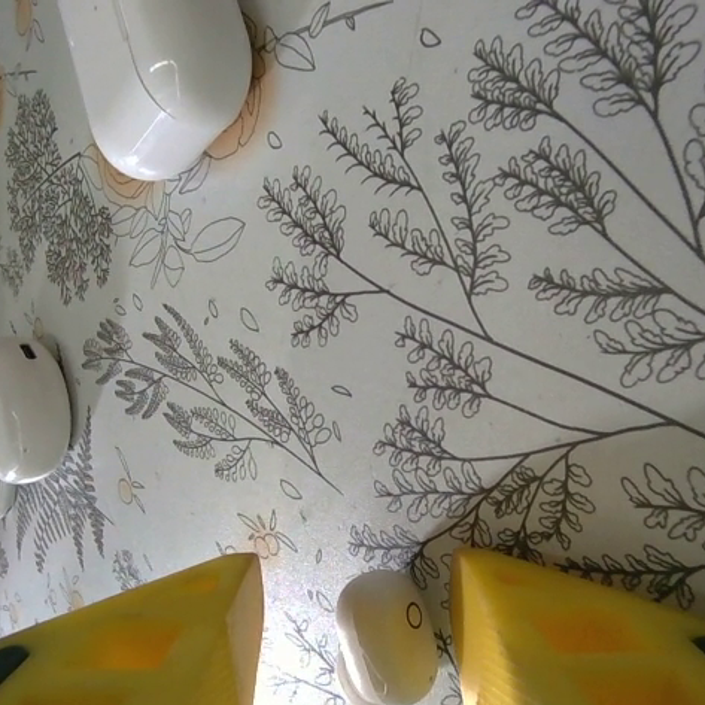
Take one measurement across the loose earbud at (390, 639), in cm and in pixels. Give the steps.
Physical size ≈ 1.6 cm
Edges: (339, 641), (435, 638)
Size in the image = √((435 − 339)² + (641 − 638)²) = 96 px
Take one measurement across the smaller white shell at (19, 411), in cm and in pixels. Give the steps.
Physical size ≈ 4.8 cm
Edges: (18, 338), (20, 484)
Size in the image = √((20 − 18)² + (484 − 338)²) = 146 px
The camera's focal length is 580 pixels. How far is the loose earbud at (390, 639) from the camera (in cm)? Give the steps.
Distance = focal length × physical size ÷ size in the image = 580 × 1.6 ÷ 96 = 9.7 cm
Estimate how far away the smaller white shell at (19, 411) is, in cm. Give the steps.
Distance = focal length × physical size ÷ size in the image = 580 × 4.8 ÷ 146 = 19.1 cm
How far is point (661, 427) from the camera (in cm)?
7.3
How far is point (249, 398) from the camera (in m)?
0.128
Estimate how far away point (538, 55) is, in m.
0.078
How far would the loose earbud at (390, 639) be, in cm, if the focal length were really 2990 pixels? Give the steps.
Distance = focal length × physical size ÷ size in the image = 2990 × 1.6 ÷ 96 = 49.8 cm
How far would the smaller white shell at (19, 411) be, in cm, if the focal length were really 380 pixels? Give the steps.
Distance = focal length × physical size ÷ size in the image = 380 × 4.8 ÷ 146 = 12.5 cm
